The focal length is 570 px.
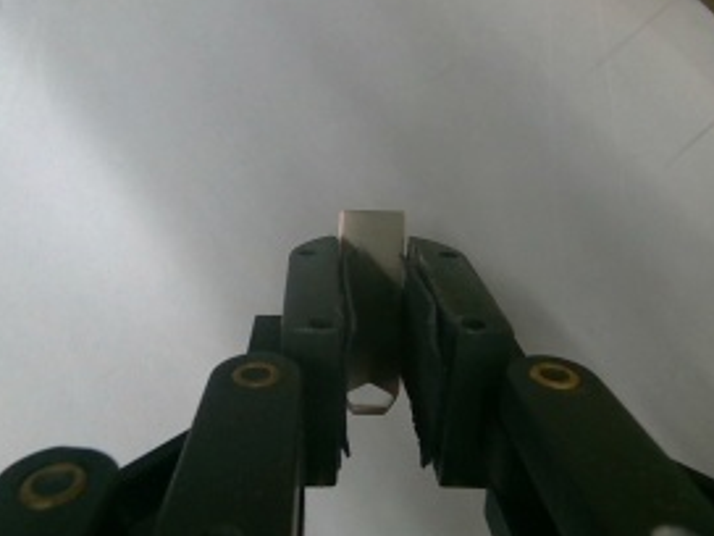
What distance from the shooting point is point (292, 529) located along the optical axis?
0.162 feet

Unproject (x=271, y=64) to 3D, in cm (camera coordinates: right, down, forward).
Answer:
(-2.3, -5.5, 15.3)

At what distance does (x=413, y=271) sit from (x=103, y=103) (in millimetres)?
105

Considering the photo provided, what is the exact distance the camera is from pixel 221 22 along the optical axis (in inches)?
6.08

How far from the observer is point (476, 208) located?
0.149 m

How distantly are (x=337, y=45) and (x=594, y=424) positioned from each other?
0.402 feet

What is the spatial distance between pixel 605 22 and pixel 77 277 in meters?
0.155

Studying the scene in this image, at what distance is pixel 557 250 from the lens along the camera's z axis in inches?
5.81

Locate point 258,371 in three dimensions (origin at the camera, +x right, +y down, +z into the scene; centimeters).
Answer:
(-1.3, 1.3, 7.3)

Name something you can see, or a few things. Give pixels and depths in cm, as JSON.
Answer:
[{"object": "flat metal strip", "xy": [371, 253], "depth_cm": 10.9}]

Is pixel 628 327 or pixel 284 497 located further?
pixel 628 327

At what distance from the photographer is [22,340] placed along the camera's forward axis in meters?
0.143

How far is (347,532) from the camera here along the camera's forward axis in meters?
0.139

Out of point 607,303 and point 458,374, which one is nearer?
point 458,374

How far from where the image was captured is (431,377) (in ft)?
0.276

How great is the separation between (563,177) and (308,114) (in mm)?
68

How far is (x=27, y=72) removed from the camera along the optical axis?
0.499 ft
